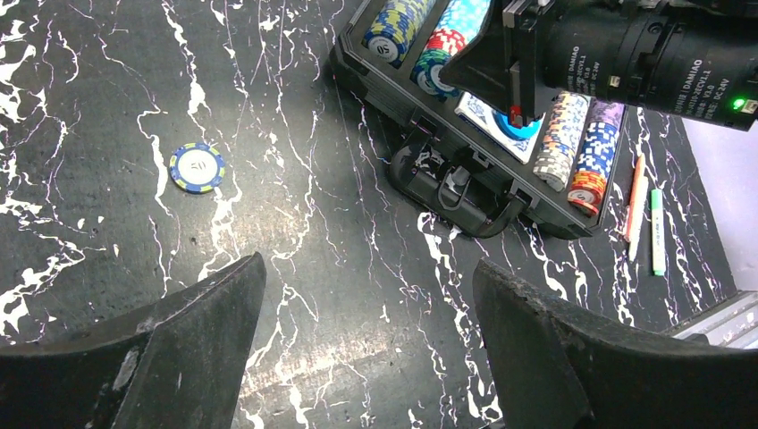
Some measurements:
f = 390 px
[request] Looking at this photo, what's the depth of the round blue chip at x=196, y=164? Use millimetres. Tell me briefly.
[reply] Looking through the camera, the round blue chip at x=196, y=164 is about 302 mm away.
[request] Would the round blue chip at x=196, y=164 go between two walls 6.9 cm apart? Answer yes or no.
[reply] yes
